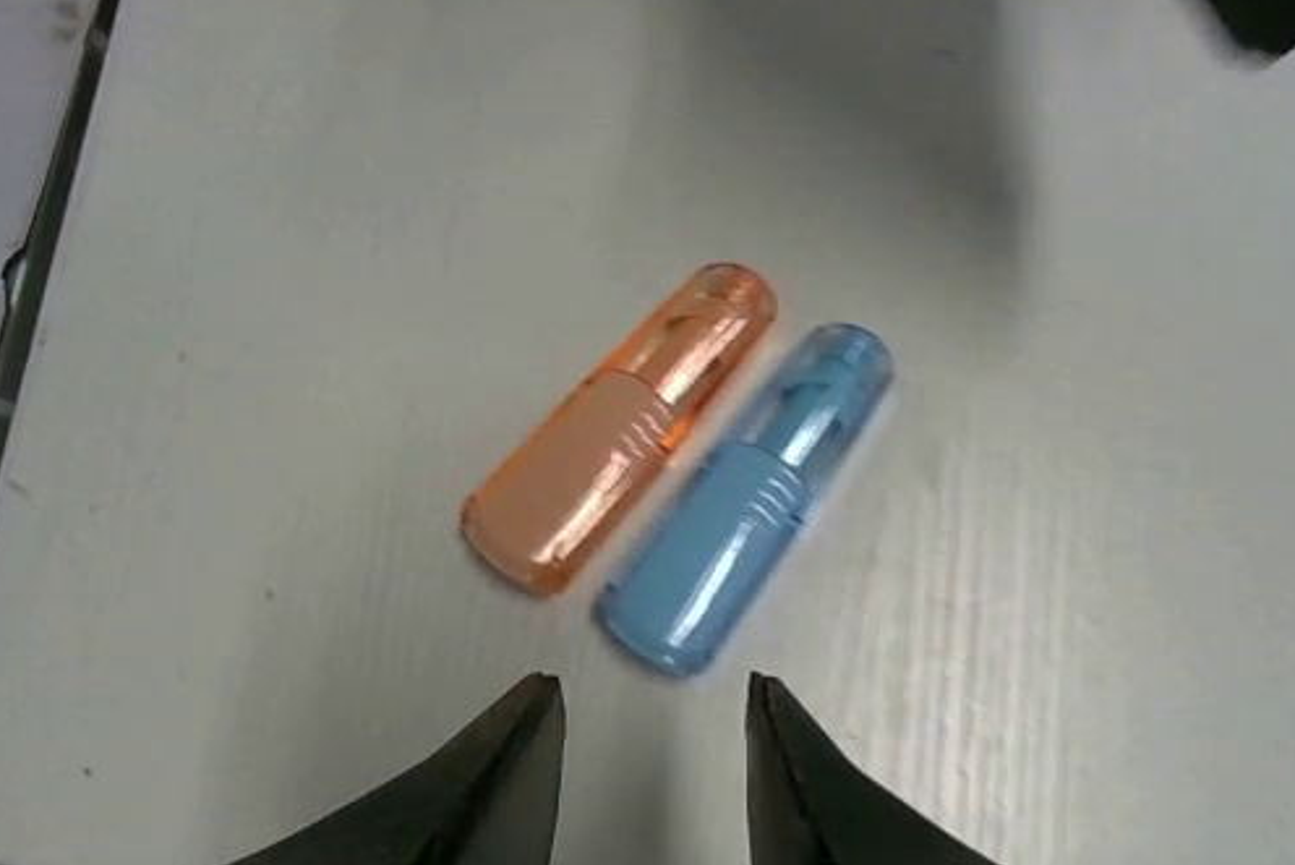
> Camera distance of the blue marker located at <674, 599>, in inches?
8.1 in.
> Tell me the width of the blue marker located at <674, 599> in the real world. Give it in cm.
2.4 cm.
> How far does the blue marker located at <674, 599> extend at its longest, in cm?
8.5 cm.
